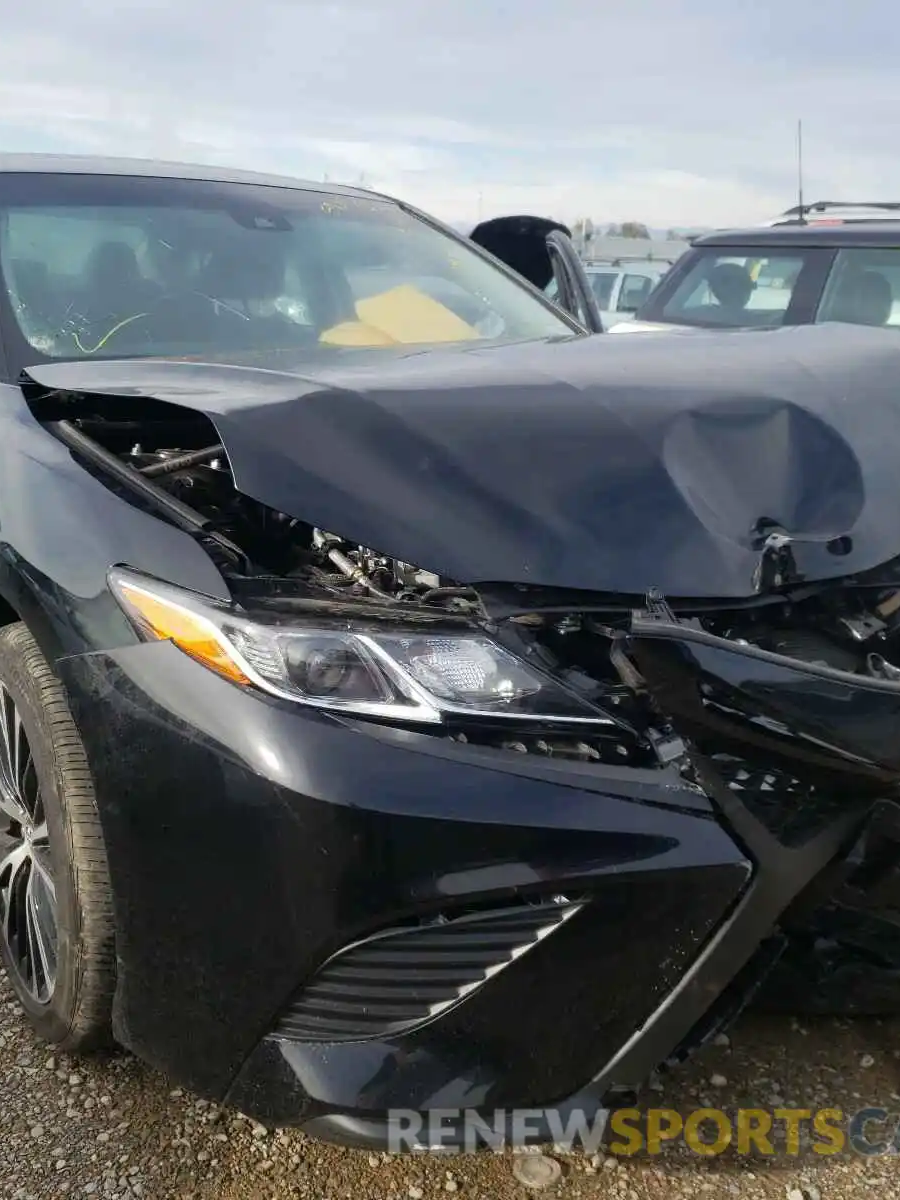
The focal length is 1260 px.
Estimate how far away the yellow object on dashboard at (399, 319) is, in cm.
314.3
